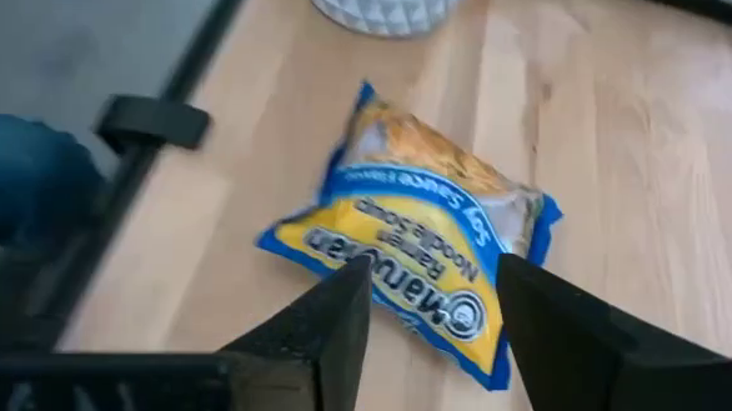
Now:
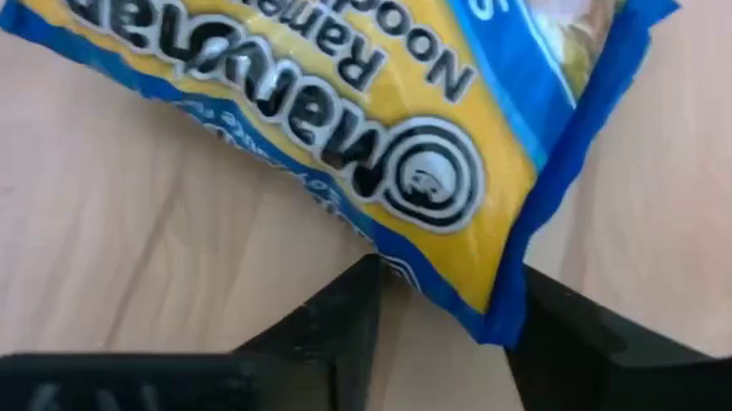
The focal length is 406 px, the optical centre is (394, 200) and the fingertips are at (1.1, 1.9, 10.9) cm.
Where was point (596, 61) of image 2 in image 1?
[527, 251]
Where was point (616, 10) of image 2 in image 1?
[534, 222]
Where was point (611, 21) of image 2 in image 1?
[533, 228]
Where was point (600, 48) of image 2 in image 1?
[528, 244]
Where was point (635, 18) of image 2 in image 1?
[543, 223]
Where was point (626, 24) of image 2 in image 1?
[539, 227]
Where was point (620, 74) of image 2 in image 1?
[540, 253]
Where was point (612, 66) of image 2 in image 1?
[536, 250]
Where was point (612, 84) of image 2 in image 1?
[537, 259]
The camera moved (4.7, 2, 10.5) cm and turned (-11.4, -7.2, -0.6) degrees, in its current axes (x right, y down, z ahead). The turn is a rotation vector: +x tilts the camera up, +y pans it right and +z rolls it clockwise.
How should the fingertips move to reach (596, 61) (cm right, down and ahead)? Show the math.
In image 1: (527, 251)
Lens distortion: small
Without the rotation = (527, 251) rotated by (11.4, 7.2, 0.6) degrees = (585, 172)
Shift in y = 172 - 61 = 111 px
Pixels from centre = 172 - 200 = -28 px
Depth = (focal length * move down - pixels from centre * move ahead) / shift = (406 * 2 - (-28) * 10.5) / 111 = (812 - (-294)) / 111 = 1106 / 111 = 10.0 cm
Right of the camera = (x - centre x) * depth / focal length = (596 - 394) * 10.0 / 406 = 5.0 cm
Down from the camera = (y - centre y) * depth / focal length = (61 - 200) * 10.0 / 406 = -3.4 cm
Offset = (right, down, depth) - fingertips = (5.0, -3.4, 10.0) - (1.1, 1.9, 10.9) = (3.9, -5.3, -0.9) cm
Between the fingers? no
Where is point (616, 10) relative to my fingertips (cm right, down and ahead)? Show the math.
In image 1: (534, 222)
Lens distortion: small
Without the rotation = (534, 222) rotated by (11.4, 7.2, 0.6) degrees = (596, 142)
Shift in y = 142 - 10 = 132 px
Pixels from centre = 142 - 200 = -58 px
Depth = (focal length * move down - pixels from centre * move ahead) / shift = (406 * 2 - (-58) * 10.5) / 132 = (812 - (-609)) / 132 = 1421 / 132 = 10.8 cm
Right of the camera = (x - centre x) * depth / focal length = (616 - 394) * 10.8 / 406 = 5.9 cm
Down from the camera = (y - centre y) * depth / focal length = (10 - 200) * 10.8 / 406 = -5.1 cm
Offset = (right, down, depth) - fingertips = (5.9, -5.1, 10.8) - (1.1, 1.9, 10.9) = (4.8, -7.0, -0.1) cm
Between the fingers? no
